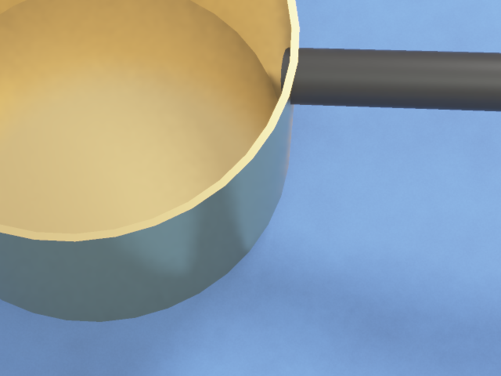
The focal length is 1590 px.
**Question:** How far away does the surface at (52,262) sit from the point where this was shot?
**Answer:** 597 millimetres.

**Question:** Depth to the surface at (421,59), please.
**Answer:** 595 millimetres.

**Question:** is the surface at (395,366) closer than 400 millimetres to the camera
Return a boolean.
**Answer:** False

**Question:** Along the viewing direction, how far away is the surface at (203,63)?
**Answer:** 708 millimetres.

